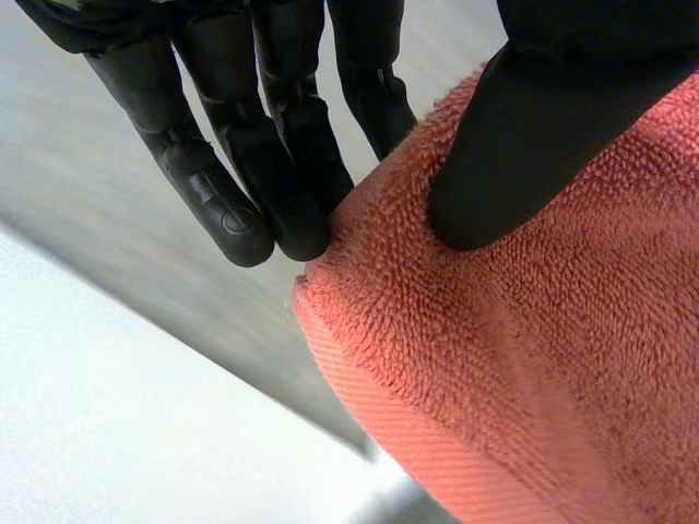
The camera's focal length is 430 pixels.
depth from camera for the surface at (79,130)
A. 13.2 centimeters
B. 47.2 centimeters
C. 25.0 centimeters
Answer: B. 47.2 centimeters
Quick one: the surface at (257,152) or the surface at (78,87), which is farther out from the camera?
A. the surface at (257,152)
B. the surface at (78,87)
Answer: B. the surface at (78,87)
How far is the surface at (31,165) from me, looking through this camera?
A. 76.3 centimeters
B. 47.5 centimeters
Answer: B. 47.5 centimeters
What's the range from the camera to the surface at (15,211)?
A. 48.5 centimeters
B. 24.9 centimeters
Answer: A. 48.5 centimeters
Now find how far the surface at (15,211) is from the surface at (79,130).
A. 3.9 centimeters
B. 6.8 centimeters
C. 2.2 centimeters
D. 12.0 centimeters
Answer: D. 12.0 centimeters
